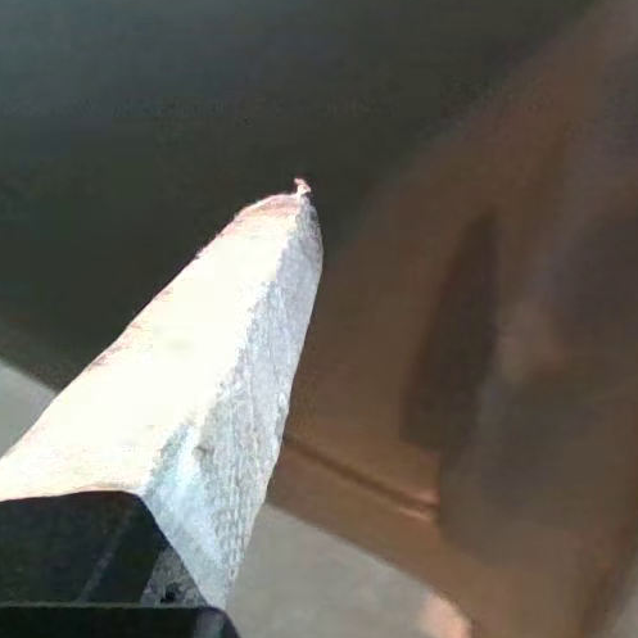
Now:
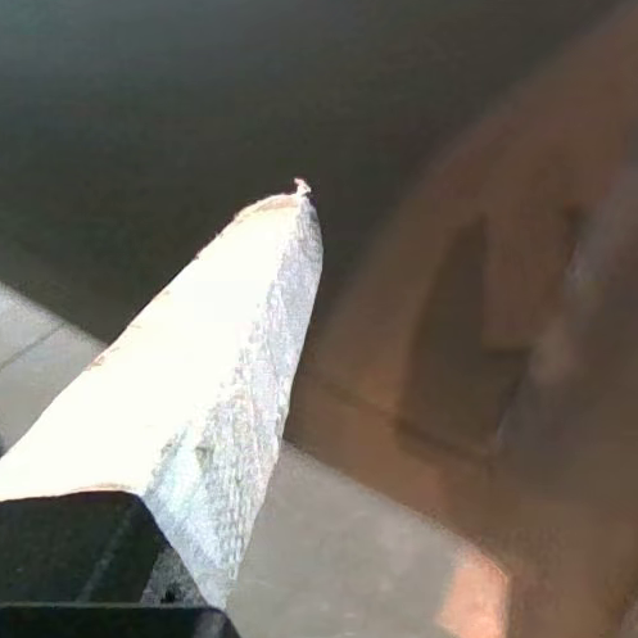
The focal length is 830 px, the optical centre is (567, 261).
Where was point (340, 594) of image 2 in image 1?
[321, 604]
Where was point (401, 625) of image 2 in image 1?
[382, 633]
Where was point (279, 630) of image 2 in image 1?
out of view
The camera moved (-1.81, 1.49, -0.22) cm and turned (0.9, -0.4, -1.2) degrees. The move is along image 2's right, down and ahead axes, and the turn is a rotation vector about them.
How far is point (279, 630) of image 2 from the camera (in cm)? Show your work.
In image 1: out of view, so can't triangulate
Depth ≈ 69.4 cm
